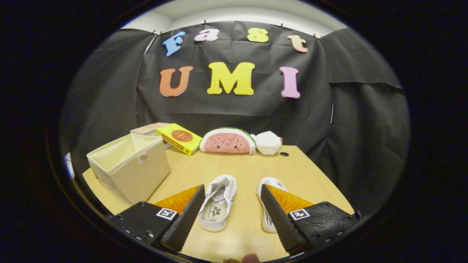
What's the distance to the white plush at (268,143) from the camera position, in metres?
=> The camera is 0.594 m from the white plush at (268,143).
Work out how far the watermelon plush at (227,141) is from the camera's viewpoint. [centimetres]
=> About 59.7 cm from the camera.
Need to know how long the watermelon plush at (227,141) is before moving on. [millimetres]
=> Around 273 mm, longest side.
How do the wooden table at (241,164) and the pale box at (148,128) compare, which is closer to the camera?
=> Should be the wooden table.
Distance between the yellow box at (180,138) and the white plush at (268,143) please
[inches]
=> Best guess: 19.0 in.
